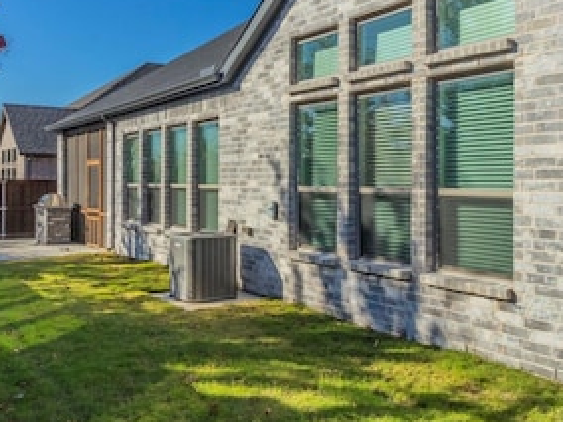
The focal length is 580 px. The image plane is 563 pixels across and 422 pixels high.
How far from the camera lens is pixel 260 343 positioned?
6.45 metres

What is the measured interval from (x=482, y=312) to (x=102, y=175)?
11.7 metres

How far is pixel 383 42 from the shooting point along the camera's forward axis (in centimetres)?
711

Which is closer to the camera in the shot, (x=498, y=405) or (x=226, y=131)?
(x=498, y=405)

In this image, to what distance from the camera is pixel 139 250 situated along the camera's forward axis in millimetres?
13021

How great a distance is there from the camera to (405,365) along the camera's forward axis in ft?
18.9

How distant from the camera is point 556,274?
17.5 feet

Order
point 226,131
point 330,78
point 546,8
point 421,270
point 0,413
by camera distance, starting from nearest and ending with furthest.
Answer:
1. point 0,413
2. point 546,8
3. point 421,270
4. point 330,78
5. point 226,131

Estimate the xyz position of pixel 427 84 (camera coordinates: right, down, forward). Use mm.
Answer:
(1533, -1362, 6365)

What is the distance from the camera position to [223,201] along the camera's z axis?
1002cm

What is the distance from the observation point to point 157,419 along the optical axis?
4305 millimetres

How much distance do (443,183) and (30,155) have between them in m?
24.4

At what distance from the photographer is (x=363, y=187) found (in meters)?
7.47

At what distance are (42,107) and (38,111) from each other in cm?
65

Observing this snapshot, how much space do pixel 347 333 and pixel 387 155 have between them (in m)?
2.17

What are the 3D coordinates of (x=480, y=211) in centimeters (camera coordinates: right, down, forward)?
(200, 0, 613)

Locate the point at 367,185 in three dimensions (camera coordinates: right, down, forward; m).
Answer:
(1.05, -0.33, 7.42)

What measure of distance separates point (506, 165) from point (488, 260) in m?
0.97

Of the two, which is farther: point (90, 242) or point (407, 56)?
point (90, 242)

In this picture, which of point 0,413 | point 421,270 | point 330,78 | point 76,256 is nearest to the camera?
point 0,413

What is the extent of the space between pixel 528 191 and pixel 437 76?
1587mm

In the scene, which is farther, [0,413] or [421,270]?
[421,270]

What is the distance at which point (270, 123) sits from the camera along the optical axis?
8859mm
